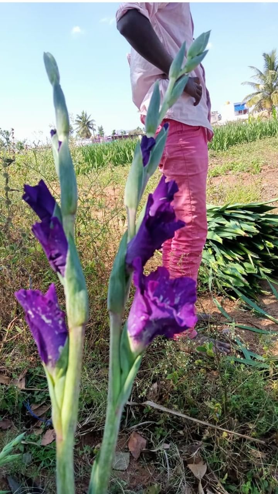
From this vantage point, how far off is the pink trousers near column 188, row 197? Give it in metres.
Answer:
About 1.85m.
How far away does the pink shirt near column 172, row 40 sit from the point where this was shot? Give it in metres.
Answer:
About 1.76m.
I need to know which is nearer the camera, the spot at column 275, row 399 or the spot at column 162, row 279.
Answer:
The spot at column 162, row 279.
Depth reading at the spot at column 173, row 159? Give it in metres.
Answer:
About 1.80m.
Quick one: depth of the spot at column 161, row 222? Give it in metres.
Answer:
About 0.79m.
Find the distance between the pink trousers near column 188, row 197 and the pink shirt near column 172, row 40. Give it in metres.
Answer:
About 0.58m.
